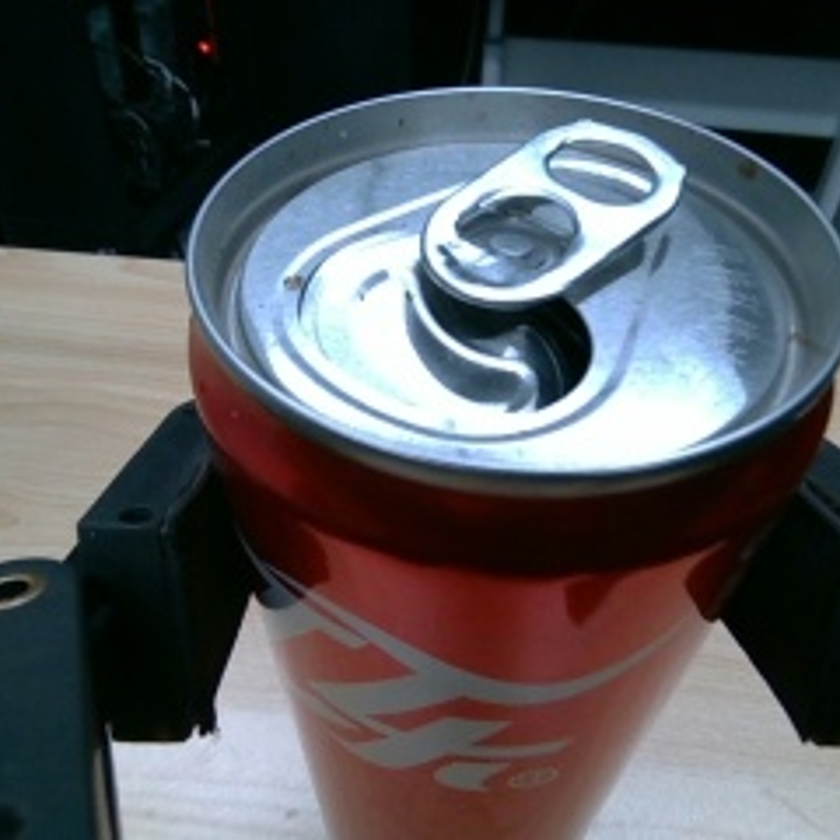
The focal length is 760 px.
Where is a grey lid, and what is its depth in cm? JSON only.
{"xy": [477, 362], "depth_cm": 7.3}
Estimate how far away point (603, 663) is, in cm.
7.4
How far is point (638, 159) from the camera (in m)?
0.086
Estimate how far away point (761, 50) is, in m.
1.551
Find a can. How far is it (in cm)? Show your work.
Pixel: (523, 299)
Edge pixels: (218, 462), (806, 462)
Span in the image = 806 - 218 = 588 px
True span: about 5.4 cm
Depth = focal length * true span / span in the image = 760 * 5.4 / 588 = 7.0 cm
